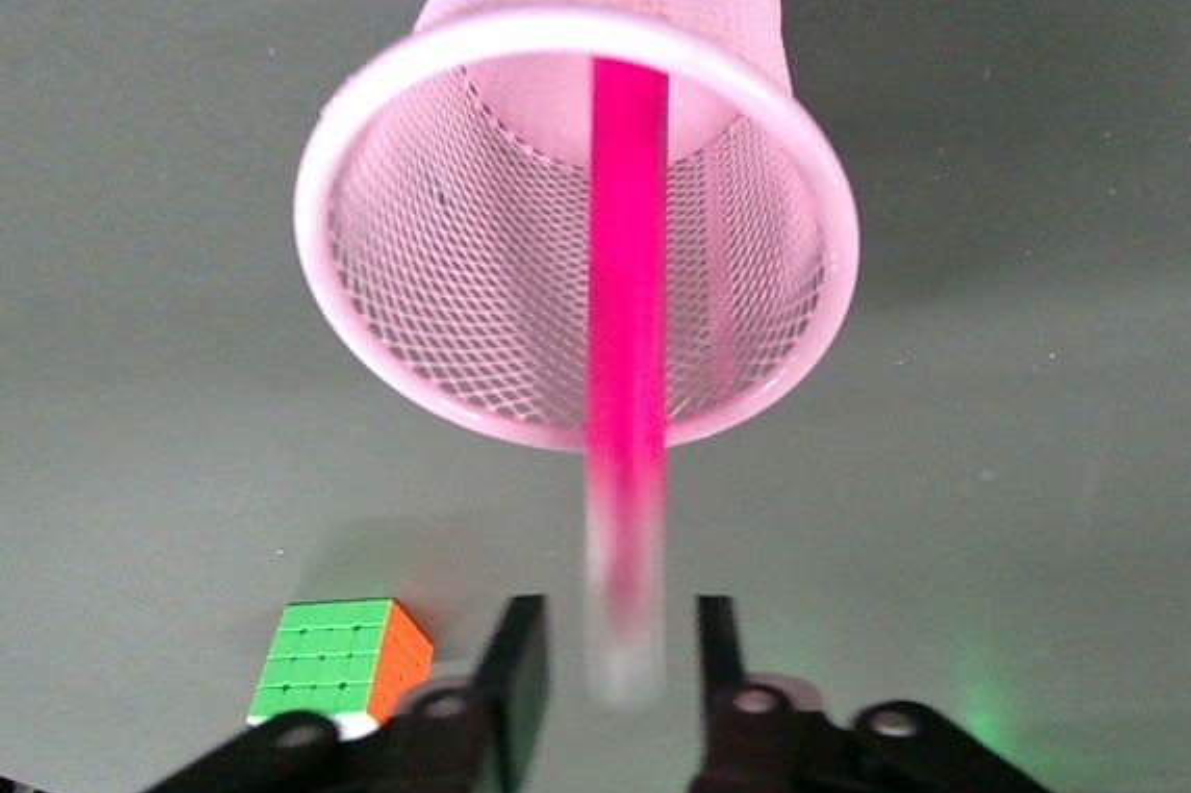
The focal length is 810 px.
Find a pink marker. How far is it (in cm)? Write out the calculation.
Position in the image: (625, 282)
Endpoints: (588, 381), (665, 381)
Apparent size = 665 − 588 = 77 px
Actual size ≈ 1.2 cm
Distance from the camera = focal length × actual size / apparent size = 810 × 1.2 / 77 = 12.6 cm
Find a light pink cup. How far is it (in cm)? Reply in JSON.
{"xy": [375, 263], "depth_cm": 14.6}
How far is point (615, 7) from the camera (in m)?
0.094
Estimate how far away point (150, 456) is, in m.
0.321
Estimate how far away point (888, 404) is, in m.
0.298
